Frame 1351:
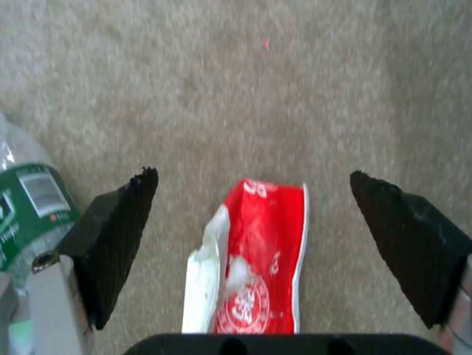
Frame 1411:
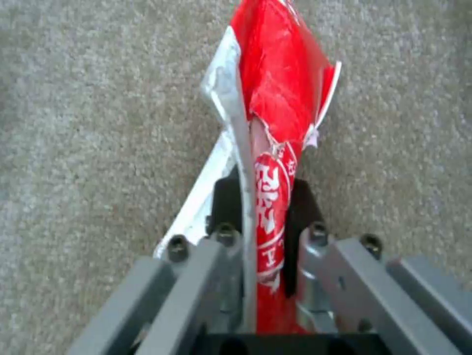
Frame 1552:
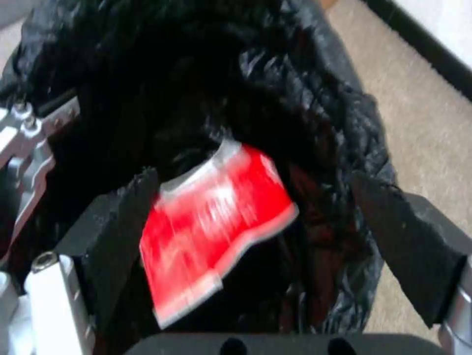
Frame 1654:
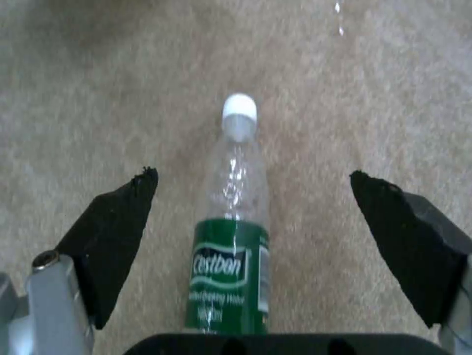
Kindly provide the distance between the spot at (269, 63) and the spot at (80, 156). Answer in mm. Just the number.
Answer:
220
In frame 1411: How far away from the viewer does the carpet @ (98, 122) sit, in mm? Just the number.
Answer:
140
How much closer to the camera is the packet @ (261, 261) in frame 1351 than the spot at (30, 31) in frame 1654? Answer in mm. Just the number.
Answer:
84
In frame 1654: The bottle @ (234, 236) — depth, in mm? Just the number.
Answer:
163
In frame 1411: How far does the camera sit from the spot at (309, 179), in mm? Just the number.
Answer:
132
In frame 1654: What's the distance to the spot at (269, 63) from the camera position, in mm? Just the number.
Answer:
290
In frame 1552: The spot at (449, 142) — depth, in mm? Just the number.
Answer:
644
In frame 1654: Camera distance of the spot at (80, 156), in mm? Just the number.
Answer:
233
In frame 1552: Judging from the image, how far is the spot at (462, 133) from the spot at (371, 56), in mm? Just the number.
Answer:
293
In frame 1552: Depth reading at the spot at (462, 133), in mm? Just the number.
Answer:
659
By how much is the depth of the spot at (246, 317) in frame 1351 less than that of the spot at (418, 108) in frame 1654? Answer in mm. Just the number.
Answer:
123
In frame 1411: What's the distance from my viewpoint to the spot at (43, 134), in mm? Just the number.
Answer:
139
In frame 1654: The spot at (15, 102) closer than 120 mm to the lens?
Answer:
no
